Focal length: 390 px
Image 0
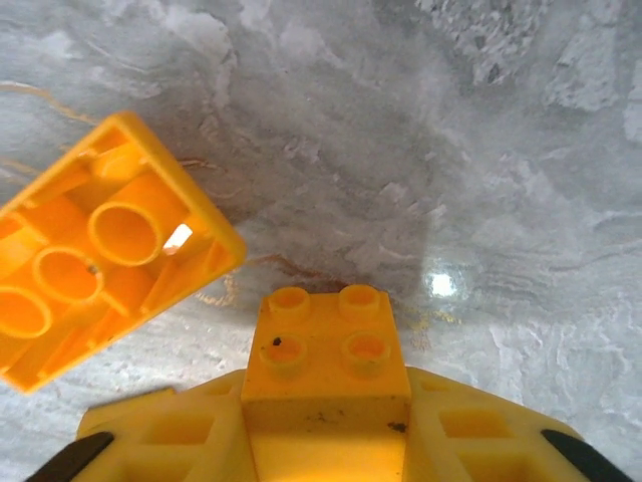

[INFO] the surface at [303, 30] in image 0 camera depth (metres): 0.074
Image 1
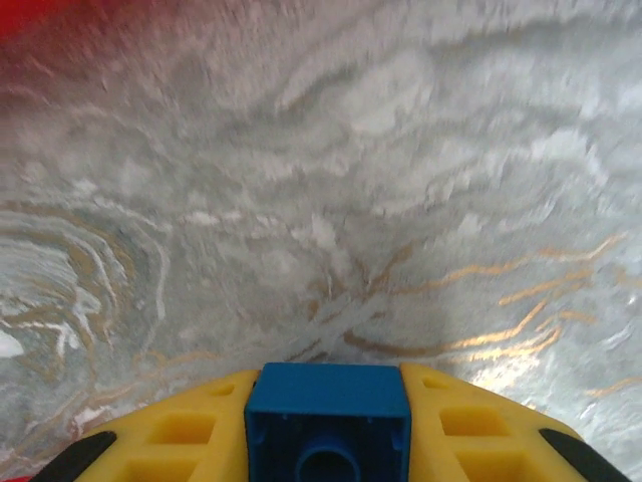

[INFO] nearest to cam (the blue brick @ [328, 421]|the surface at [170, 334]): blue brick @ [328, 421]
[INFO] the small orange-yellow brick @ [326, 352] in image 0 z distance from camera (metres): 0.082
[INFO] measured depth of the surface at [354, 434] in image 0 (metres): 0.075
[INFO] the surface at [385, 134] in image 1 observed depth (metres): 0.096
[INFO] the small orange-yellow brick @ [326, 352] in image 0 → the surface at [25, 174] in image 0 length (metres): 0.078
